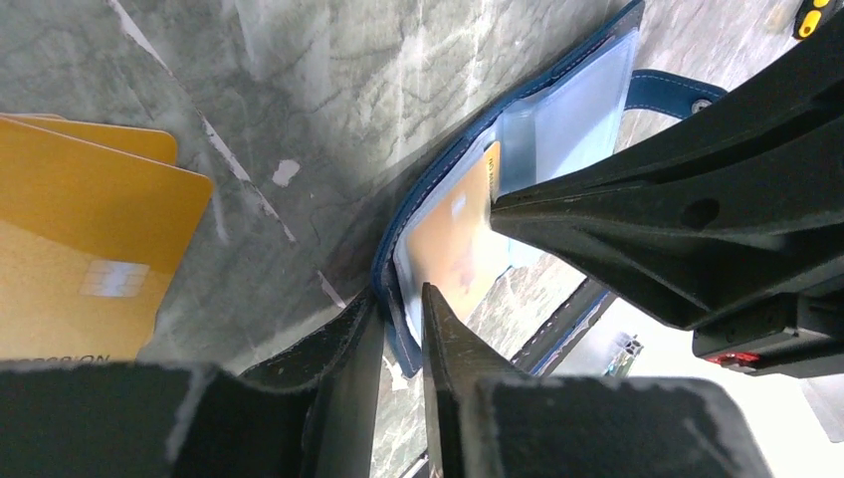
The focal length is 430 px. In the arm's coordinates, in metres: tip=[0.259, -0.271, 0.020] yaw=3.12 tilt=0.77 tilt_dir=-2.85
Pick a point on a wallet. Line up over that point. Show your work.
Wallet: pixel (546, 128)
Spot straight below the gripper: (399, 288)
Gap right in the image ≈ 0.068 m
Gap up in the image ≈ 0.040 m
Image right, in the arm's axes = (cos(yaw), sin(yaw)) = (cos(3.12), sin(3.12)) = (-1.000, 0.022)
Image up, in the arm's axes = (-sin(yaw), cos(yaw)) = (-0.022, -1.000)
Move = gap right × image right + gap up × image up = 0.068 × (-1.000, 0.022) + 0.040 × (-0.022, -1.000) = (-0.069, -0.039) m
Target = tip + move = (0.259, -0.271) + (-0.069, -0.039) = (0.190, -0.310) m
Length of the move = √((-0.069)² + (-0.039)²) = 0.079 m
Lined up to begin with (within 0.02 m)? 0.079 ≥ 0.02, so no
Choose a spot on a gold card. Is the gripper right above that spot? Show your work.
Gold card: pixel (101, 208)
Spot straight below the gripper: (399, 288)
Gap right in the image ≈ -0.067 m
Gap up in the image ≈ 0.061 m
Image right, in the arm's axes = (cos(yaw), sin(yaw)) = (cos(3.12), sin(3.12)) = (-1.000, 0.022)
Image up, in the arm's axes = (-sin(yaw), cos(yaw)) = (-0.022, -1.000)
Move = gap right × image right + gap up × image up = -0.067 × (-1.000, 0.022) + 0.061 × (-0.022, -1.000) = (0.066, -0.062) m
Target = tip + move = (0.259, -0.271) + (0.066, -0.062) = (0.325, -0.333) m
Length of the move = √(0.066² + (-0.062)²) = 0.091 m
Lined up (within 0.02 m)? 0.091 ≥ 0.02, so no
